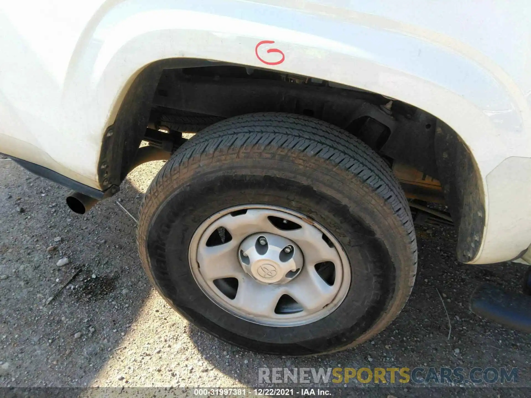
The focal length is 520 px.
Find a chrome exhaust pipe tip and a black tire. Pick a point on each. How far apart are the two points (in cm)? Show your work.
Chrome exhaust pipe tip: at (80, 203), depth ≈ 157.5 cm
Black tire: at (300, 187), depth ≈ 125.4 cm
Offset across the image ≈ 65.3 cm
Depth offset = 157.5 − 125.4 = 32.1 cm
Total distance = √(offset across the image² + depth offset²) = √(65.3² + 32.1²) = 72.8 cm
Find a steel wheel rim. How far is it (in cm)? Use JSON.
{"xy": [249, 280], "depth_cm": 149.3}
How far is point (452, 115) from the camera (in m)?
1.11
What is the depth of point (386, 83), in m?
1.10
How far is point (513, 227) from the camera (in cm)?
122.4
